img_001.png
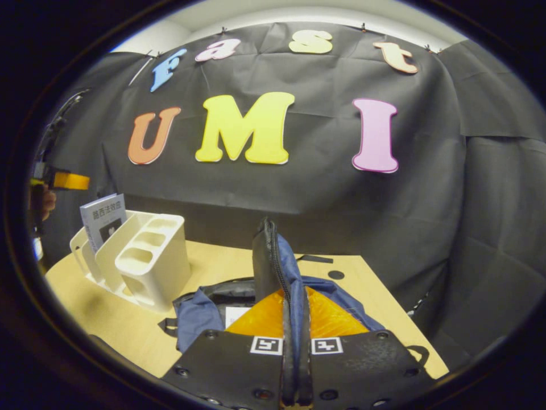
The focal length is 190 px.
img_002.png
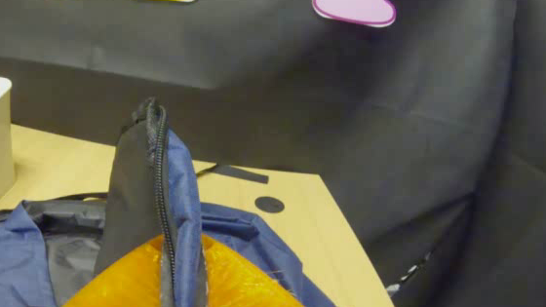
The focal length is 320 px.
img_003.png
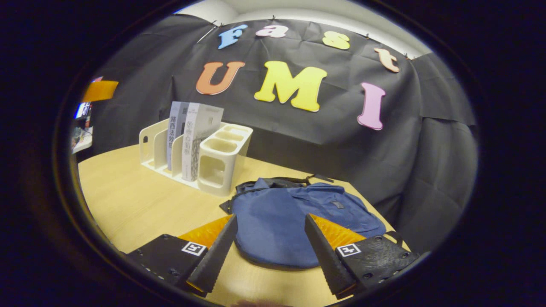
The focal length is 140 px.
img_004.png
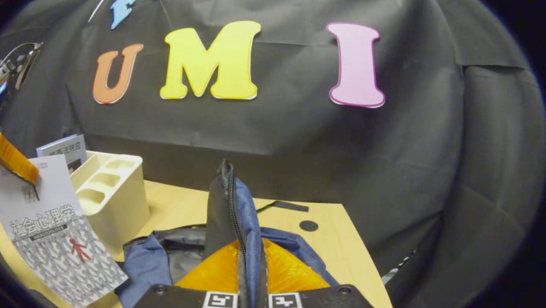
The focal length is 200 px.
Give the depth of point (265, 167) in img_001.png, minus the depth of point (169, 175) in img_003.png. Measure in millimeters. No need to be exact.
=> 236 mm
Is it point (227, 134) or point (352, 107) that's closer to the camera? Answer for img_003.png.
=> point (227, 134)
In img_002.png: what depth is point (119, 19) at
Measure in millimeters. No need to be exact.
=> 509 mm
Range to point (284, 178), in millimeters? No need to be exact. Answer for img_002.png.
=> 687 mm
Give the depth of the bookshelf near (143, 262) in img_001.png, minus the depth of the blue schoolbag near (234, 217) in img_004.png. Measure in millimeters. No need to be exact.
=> 200 mm
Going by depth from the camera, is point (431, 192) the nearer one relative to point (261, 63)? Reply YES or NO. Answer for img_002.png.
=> NO
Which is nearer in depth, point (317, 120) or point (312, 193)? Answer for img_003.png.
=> point (312, 193)
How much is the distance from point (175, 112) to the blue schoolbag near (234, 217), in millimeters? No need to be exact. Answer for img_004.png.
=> 594 mm
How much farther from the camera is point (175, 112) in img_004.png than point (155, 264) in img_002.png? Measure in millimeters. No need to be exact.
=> 499 mm
